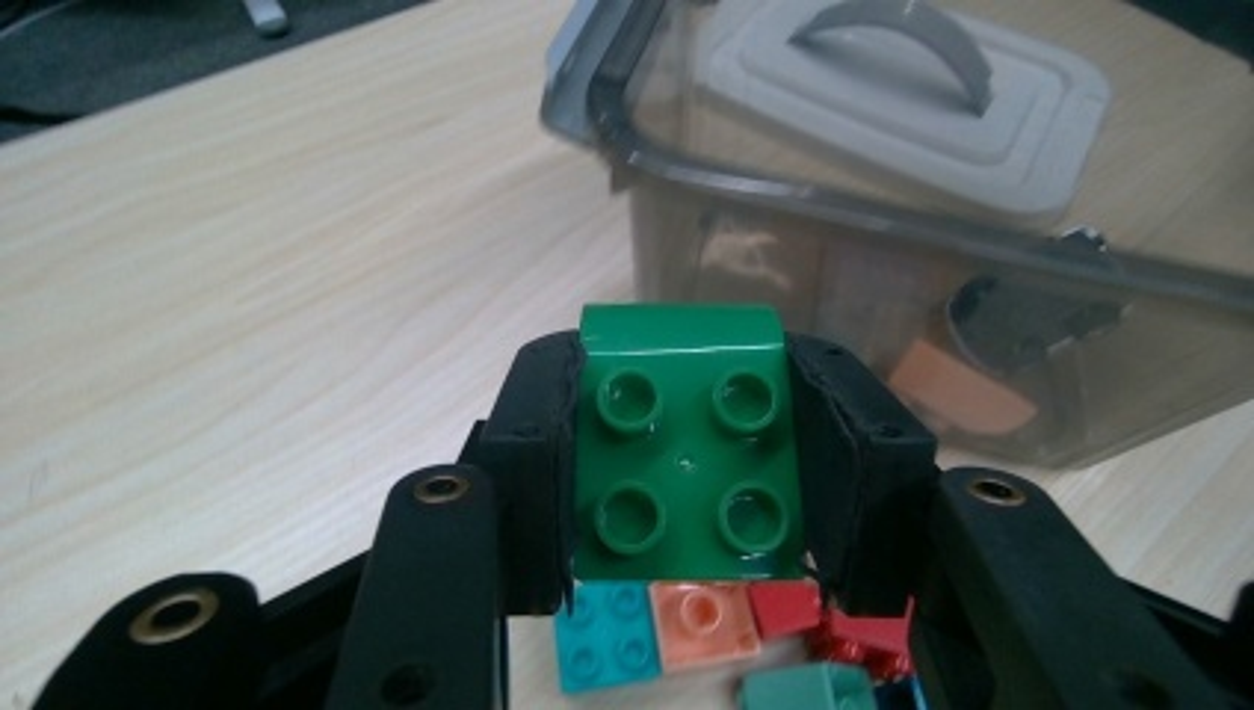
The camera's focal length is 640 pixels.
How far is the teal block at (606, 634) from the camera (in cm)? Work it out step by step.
Real size ≈ 3.1 cm
Endpoints: (556, 640), (653, 630)
Apparent size = √((653 − 556)² + (640 − 630)²) = 98 px
Distance = focal length × real size / apparent size = 640 × 3.1 / 98 = 20.2 cm
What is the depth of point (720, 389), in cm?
9.7
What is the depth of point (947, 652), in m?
0.07
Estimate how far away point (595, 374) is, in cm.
10.3
